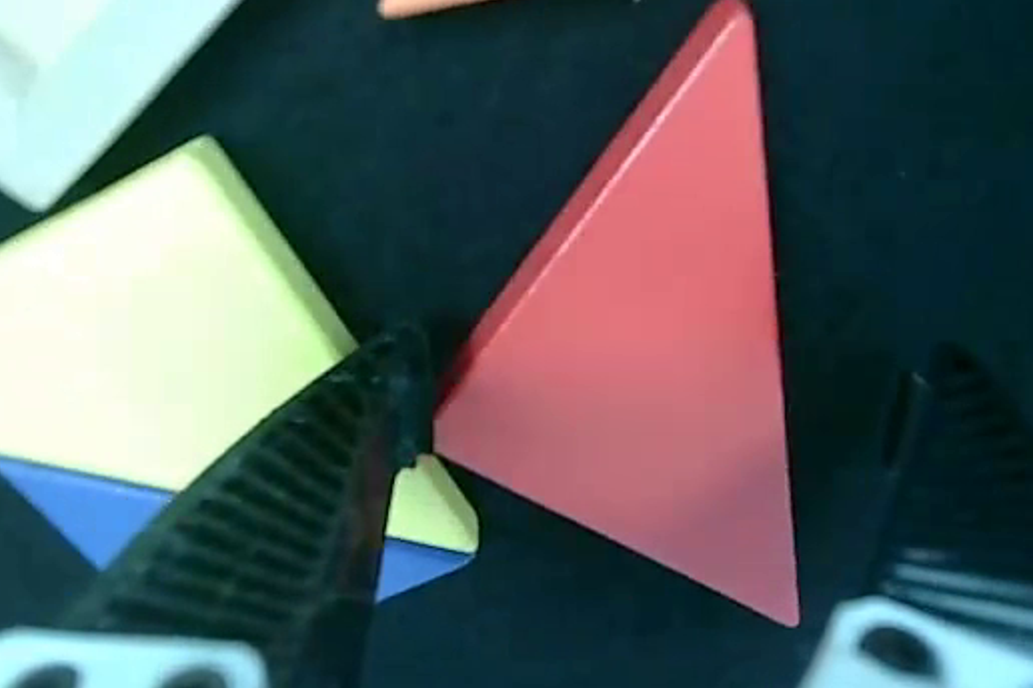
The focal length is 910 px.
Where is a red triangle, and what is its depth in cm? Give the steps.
Pixel: (617, 395)
Edges: (473, 332), (774, 309)
Apparent span = √((774 - 473)² + (332 - 309)²) = 302 px
Physical span ≈ 4.1 cm
Depth = focal length · physical span / apparent span = 910 · 4.1 / 302 = 12.4 cm
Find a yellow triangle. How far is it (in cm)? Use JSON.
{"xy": [133, 333], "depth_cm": 11.7}
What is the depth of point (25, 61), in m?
0.103
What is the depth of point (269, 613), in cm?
8.3
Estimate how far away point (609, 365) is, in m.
0.124
